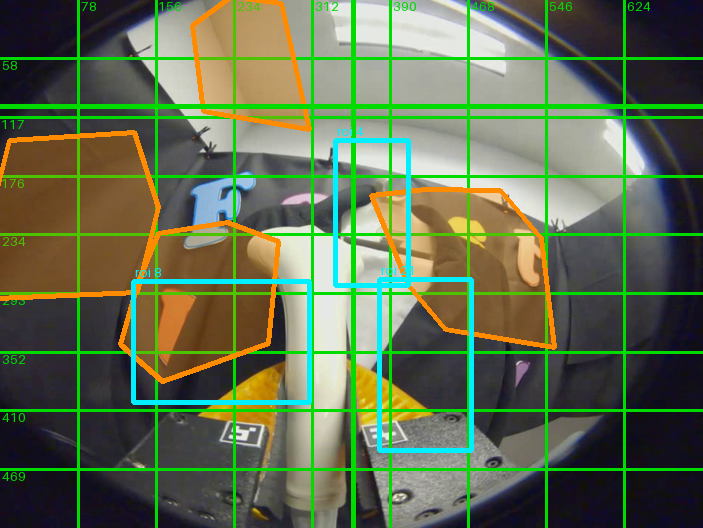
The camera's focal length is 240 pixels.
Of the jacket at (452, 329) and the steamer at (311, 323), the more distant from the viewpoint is the jacket.
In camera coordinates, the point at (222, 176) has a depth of 811 millimeters.
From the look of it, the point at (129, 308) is 454 millimeters from the camera.
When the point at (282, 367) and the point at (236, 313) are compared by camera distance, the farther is the point at (236, 313).
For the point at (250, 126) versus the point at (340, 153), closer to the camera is the point at (340, 153).
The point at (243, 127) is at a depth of 1678 millimeters.
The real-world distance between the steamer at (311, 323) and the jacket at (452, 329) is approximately 184 millimeters.
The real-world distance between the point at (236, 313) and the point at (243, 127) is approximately 2286 millimeters.
